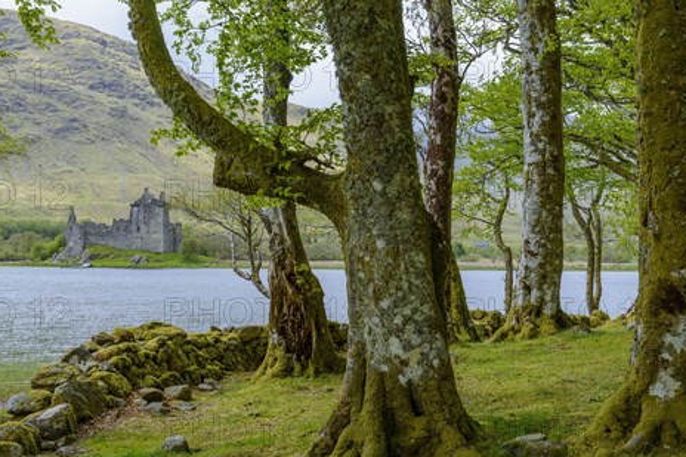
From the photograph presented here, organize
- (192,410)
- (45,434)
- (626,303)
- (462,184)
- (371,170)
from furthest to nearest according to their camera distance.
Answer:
(626,303) → (462,184) → (192,410) → (45,434) → (371,170)

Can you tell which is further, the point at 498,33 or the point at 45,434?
the point at 498,33

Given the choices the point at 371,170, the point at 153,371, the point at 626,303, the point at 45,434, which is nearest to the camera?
the point at 371,170

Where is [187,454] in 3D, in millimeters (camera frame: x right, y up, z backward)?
(-1927, -2794, -7722)

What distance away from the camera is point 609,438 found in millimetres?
5319

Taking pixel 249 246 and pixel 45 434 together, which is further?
pixel 249 246

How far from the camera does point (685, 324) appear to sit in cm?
517

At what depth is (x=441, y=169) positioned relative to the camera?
48.5 feet

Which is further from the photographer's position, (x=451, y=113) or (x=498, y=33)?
(x=498, y=33)

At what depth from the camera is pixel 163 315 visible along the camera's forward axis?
4022 cm

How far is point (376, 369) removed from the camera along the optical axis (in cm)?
585

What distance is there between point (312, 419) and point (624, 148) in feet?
44.6

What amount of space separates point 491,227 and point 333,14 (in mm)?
26447

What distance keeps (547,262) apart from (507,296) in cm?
1643

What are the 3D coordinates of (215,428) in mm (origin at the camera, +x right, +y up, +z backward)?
(-1923, -3000, -9426)

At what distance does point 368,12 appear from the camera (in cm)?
593

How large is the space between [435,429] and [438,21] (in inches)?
442

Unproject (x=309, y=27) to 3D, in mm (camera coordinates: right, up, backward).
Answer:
(-606, 3631, -11492)

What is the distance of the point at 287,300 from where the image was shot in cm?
1405

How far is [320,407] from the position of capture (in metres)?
10.0

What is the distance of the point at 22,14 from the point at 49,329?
27.5m

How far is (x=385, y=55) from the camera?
5.95m

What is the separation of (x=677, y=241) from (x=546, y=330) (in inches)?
332
